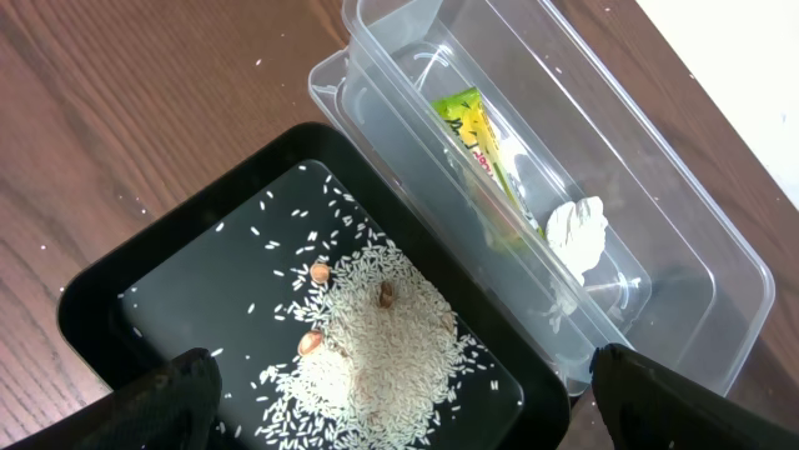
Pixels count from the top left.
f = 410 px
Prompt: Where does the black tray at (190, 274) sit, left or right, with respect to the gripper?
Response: left

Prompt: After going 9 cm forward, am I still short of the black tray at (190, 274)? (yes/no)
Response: yes

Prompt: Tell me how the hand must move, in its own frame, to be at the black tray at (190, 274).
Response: left by 13.9 cm, down by 7.0 cm, forward by 15.1 cm

